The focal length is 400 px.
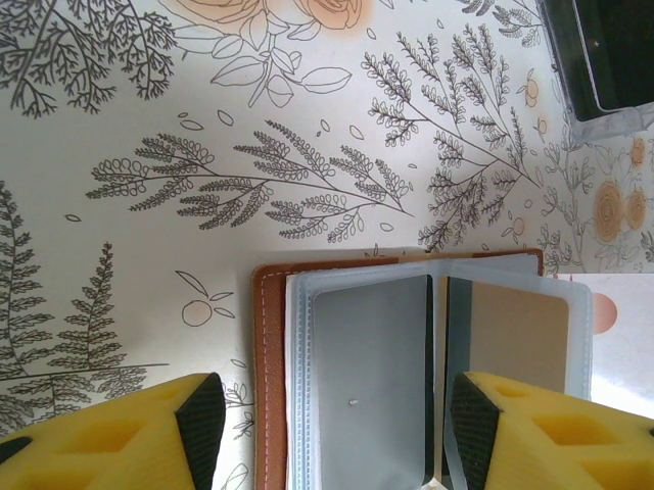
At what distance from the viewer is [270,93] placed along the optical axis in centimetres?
12.5

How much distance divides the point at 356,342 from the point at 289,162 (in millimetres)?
65

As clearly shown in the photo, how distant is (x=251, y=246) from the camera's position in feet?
0.409

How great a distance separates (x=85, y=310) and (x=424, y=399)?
0.122 m

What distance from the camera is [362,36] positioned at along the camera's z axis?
14.2 cm

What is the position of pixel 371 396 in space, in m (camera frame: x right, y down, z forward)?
(0.015, 0.054, 0.141)

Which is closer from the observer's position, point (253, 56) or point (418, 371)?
point (253, 56)

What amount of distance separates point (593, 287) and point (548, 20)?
0.157 meters

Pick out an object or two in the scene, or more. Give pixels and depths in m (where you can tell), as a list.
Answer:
- tan card (515, 337)
- grey card (368, 378): 0.140 m

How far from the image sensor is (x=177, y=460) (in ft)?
0.224

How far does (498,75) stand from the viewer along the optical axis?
18.4 cm

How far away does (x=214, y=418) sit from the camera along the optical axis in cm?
8.7

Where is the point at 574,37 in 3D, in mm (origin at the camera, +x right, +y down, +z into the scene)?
(122, -104, 197)

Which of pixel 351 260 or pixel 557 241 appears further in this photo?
pixel 557 241

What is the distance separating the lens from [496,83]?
18.4cm

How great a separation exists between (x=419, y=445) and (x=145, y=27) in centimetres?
16.8

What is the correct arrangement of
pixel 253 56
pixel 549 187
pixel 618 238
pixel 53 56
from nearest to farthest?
pixel 53 56 → pixel 253 56 → pixel 549 187 → pixel 618 238

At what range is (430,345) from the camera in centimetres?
15.6
